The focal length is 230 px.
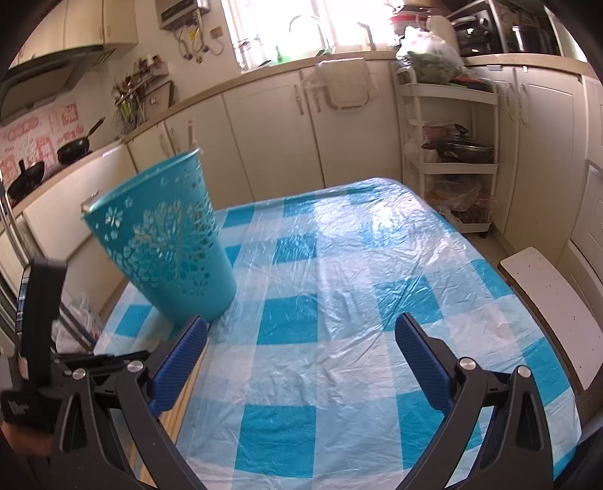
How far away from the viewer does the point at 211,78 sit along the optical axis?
45.84 inches

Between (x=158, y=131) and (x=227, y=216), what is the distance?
99.9 cm

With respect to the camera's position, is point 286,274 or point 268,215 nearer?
point 286,274

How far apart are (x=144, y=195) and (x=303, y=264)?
0.606 feet

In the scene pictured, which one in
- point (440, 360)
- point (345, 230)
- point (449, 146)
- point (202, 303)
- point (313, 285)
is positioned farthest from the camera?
point (449, 146)

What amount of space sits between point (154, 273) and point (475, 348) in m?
0.27

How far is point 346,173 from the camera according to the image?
0.99 metres

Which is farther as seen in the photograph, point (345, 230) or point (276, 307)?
point (345, 230)

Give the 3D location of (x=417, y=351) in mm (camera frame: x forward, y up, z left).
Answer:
(83, -42, -50)

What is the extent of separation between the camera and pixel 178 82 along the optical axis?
116.3 cm

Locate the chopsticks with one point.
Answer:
[185,396]

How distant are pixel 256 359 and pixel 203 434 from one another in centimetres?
8.2

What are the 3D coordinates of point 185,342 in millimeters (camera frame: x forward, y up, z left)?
(86, -39, 50)

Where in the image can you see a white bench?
(554, 313)

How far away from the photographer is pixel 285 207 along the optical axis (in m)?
0.39

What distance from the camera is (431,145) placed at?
26.30 inches

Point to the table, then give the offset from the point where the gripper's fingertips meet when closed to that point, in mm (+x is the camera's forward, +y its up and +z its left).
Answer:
(339,264), offset (125, 24, -42)

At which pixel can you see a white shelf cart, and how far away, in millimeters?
(453,168), 650 millimeters

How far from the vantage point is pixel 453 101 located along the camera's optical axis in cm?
65.9

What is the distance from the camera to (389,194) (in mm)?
350

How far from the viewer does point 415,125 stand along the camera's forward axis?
65.8 cm
